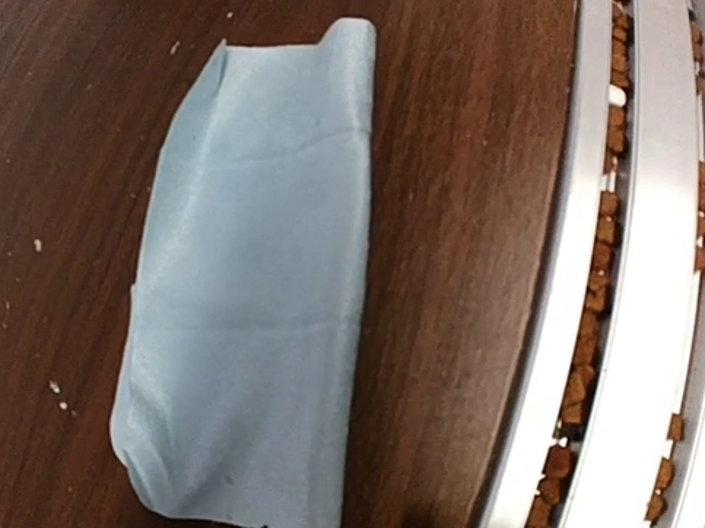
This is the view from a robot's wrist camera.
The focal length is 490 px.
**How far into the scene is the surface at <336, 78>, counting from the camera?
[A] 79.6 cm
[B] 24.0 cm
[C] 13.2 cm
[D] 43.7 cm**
[C]

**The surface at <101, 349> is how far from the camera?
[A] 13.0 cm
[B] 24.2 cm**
[A]

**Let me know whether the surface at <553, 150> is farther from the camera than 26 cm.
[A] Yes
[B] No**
[B]

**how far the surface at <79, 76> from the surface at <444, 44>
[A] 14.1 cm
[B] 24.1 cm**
[A]

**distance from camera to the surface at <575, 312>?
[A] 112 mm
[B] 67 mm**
[A]

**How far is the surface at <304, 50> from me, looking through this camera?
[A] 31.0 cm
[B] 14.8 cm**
[B]

